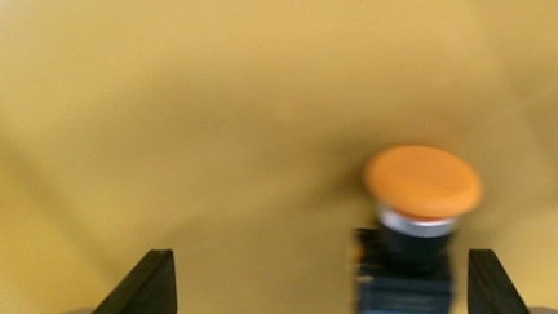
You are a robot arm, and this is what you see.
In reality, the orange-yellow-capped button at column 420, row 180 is 0.039 meters wide.
